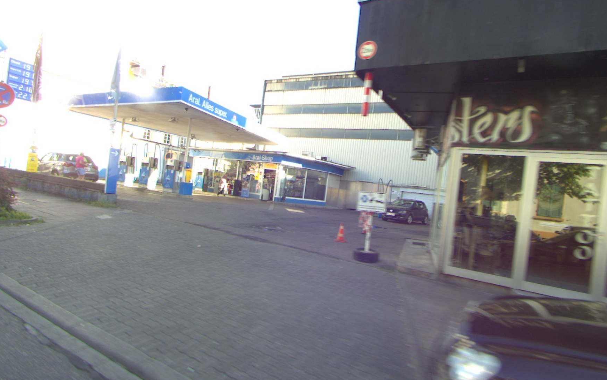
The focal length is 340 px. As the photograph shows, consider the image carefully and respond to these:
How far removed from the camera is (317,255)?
295 inches

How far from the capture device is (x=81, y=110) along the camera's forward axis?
62.1ft

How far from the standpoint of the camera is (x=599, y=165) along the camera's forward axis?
17.4 feet

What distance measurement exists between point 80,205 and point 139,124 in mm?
11517

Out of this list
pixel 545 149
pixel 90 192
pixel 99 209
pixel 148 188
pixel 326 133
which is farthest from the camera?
pixel 326 133

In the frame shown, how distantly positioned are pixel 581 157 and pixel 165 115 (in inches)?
652

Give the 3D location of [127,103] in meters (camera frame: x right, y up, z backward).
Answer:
(-8.17, 3.85, -15.82)

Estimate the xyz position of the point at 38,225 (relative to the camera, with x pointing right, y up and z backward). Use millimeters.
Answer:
(-5811, -761, -7400)

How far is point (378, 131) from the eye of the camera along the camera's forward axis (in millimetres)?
27857

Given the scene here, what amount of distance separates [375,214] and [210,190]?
69.2 ft

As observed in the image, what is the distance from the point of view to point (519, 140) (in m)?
5.79

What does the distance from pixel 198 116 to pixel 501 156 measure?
13.8 meters

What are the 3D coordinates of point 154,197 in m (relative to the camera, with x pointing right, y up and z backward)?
(-7.37, -0.35, -16.89)

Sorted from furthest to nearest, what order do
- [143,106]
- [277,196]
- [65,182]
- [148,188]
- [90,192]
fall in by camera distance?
[277,196] → [148,188] → [143,106] → [65,182] → [90,192]

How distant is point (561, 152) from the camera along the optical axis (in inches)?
217

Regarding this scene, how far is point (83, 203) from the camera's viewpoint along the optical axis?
1196 cm

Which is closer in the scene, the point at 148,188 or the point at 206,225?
the point at 206,225

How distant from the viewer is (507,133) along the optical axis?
19.2 ft

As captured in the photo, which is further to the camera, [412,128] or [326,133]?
[326,133]

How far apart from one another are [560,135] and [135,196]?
16.0m

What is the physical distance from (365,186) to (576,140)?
22.6 m

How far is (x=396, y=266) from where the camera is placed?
23.2 feet

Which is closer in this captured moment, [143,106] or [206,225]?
[206,225]
